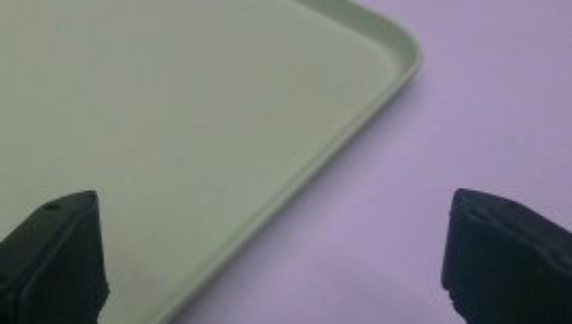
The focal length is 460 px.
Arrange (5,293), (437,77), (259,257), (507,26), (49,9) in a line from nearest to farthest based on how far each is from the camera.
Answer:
(5,293), (259,257), (49,9), (437,77), (507,26)

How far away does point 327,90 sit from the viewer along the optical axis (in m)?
0.225

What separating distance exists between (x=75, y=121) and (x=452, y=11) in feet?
0.805

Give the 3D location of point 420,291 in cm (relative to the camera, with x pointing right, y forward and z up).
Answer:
(4.5, 16.1, -4.4)

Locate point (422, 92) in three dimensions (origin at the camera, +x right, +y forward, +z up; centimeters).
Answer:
(6.8, 24.4, 3.5)

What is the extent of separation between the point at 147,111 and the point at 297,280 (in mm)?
95

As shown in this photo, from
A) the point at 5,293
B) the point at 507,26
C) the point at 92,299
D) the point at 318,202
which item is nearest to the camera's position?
the point at 5,293

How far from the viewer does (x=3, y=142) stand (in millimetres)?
162

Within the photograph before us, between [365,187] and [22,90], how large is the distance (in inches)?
5.82

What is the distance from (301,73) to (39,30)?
12.9 cm

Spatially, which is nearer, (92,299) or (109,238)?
(92,299)

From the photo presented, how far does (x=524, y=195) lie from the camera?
0.676ft

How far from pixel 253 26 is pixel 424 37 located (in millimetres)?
103

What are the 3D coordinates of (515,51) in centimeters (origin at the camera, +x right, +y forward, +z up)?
(13.4, 29.1, 6.4)

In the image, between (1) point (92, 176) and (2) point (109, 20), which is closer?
(1) point (92, 176)

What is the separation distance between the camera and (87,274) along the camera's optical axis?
0.266ft

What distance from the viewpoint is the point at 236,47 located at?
0.235 meters

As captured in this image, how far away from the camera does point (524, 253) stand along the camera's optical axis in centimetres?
7.7

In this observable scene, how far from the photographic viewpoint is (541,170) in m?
0.220

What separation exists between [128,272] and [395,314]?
3.44 inches

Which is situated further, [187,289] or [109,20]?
[109,20]

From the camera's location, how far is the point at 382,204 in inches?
7.29

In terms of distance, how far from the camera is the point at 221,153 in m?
0.184
